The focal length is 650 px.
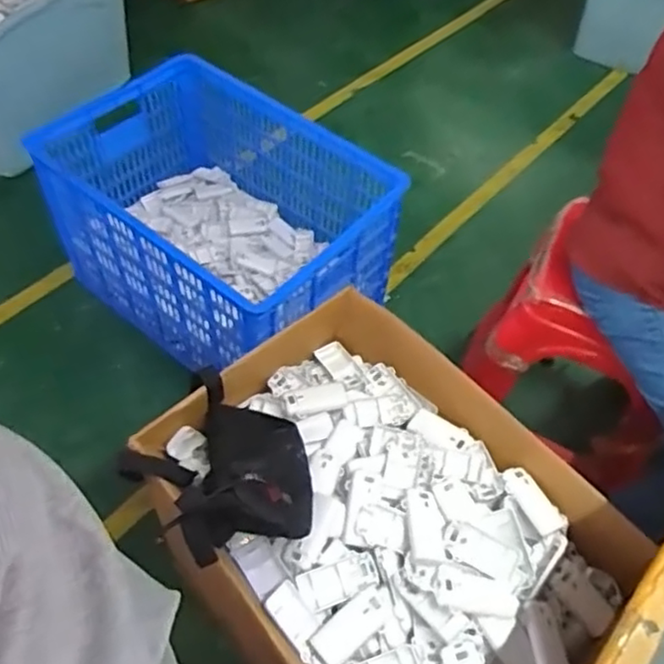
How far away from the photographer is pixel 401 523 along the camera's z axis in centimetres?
78.3

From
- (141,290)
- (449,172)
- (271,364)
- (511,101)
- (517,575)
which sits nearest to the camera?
(517,575)

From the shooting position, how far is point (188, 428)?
85.5 centimetres

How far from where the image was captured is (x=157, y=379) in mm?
1368

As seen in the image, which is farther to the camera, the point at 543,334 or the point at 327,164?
the point at 327,164

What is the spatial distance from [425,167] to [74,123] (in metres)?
0.937

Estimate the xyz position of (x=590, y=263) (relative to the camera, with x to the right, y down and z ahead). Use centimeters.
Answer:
(37.3, -9.9, 93.8)

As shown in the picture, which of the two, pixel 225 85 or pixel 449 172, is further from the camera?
pixel 449 172

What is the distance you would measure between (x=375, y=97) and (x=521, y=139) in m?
0.451

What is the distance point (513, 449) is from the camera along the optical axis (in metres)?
0.874

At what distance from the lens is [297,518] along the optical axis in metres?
0.723

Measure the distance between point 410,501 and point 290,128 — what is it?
2.998 feet

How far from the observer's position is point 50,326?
1424 mm

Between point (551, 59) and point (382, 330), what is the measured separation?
5.332 ft

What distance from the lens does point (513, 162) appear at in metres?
1.813

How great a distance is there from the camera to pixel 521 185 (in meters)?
1.713

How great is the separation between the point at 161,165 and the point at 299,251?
0.387m

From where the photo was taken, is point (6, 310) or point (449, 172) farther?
point (449, 172)

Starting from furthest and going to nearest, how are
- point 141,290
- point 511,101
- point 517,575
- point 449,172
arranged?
1. point 511,101
2. point 449,172
3. point 141,290
4. point 517,575

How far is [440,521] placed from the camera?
31.31 inches

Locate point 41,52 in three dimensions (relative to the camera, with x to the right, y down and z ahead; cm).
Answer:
(-72.8, -70.0, 160.2)

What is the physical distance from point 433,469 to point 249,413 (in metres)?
0.259

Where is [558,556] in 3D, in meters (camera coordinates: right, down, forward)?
(0.273, 0.270, 0.786)
